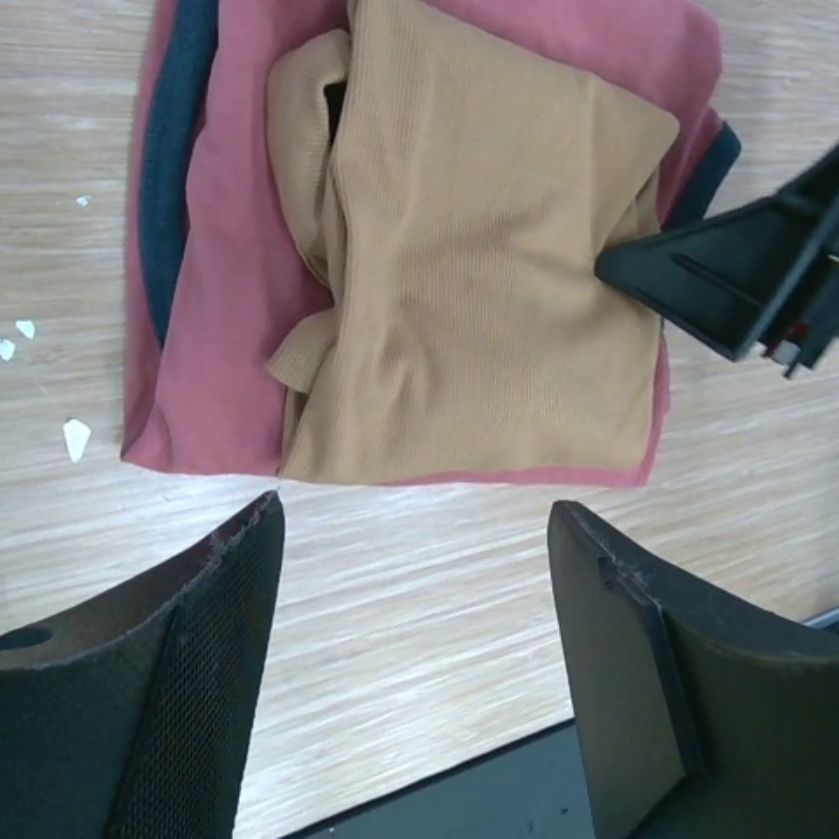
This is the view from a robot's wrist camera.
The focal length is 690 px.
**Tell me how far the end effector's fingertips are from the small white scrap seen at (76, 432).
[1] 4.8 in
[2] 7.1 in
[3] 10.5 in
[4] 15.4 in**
[2] 7.1 in

